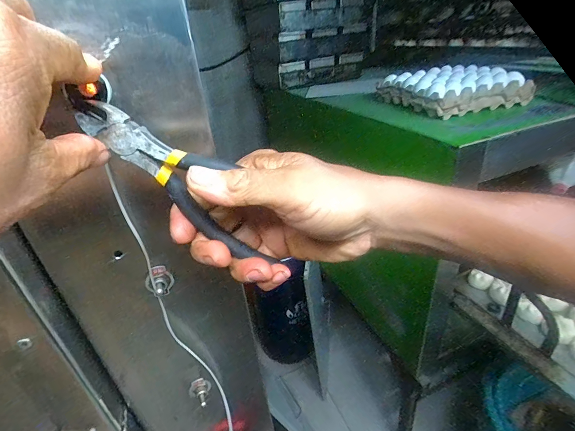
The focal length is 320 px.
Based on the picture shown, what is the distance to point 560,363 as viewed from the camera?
0.690m

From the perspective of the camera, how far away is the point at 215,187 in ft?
0.574

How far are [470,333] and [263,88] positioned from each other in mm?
1212

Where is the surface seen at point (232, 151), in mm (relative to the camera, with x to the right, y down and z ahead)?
(-320, -373, 1853)

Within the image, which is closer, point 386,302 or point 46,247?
point 46,247

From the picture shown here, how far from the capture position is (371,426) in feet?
4.139

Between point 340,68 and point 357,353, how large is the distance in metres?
1.165

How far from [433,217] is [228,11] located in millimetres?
1463

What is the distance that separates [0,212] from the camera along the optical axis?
106mm

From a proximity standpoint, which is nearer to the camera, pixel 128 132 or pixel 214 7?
pixel 128 132

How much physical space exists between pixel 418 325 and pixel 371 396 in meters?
0.512

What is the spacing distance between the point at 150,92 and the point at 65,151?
7.5 cm

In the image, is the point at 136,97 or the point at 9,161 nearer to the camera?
the point at 9,161

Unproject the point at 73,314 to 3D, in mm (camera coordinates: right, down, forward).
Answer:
(-162, 75, 243)

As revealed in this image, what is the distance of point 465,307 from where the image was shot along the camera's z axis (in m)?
0.816

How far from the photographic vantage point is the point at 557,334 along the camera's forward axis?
69.7 centimetres

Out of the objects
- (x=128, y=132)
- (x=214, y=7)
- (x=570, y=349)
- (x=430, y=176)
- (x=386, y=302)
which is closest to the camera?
(x=128, y=132)

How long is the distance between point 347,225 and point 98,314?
0.687 ft

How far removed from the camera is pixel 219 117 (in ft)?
5.905

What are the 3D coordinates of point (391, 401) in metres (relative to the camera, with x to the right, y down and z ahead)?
(0.403, 0.717, 1.235)

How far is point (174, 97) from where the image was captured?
0.206 m

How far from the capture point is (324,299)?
4.345 feet

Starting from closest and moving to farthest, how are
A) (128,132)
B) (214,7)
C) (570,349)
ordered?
(128,132), (570,349), (214,7)
